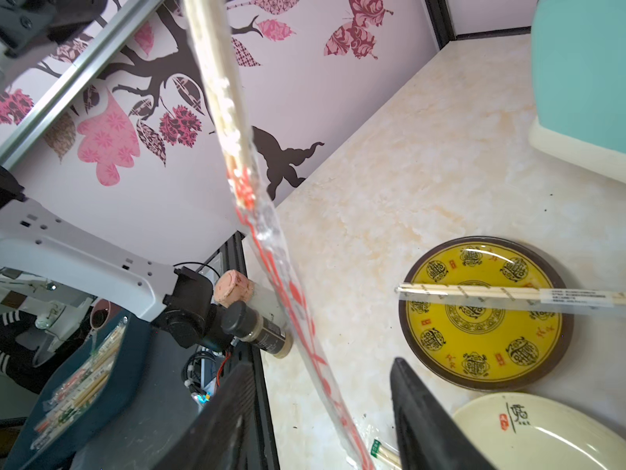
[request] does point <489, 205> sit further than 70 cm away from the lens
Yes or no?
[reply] No
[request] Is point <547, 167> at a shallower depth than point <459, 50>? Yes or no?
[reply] Yes
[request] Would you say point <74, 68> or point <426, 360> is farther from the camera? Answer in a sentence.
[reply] Point <74, 68> sits farther back.
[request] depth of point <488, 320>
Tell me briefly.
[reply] Looks like 25.8 cm.
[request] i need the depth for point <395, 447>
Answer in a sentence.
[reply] Point <395, 447> sits about 25.2 cm away.
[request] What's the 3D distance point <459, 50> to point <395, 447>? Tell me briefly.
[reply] Best guess: 70.4 cm.
